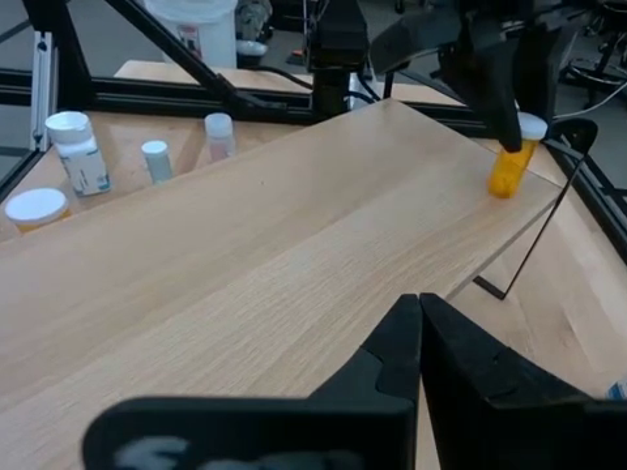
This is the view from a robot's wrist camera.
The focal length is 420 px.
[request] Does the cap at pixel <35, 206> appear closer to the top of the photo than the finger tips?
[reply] Yes.
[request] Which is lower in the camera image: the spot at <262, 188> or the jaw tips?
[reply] The jaw tips.
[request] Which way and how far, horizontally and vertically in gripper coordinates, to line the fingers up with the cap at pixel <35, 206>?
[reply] Left: 311 millimeters and down: 49 millimeters.
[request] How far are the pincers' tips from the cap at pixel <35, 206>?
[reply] 407 millimeters.
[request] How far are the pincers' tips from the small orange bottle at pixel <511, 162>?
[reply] 232 millimeters.
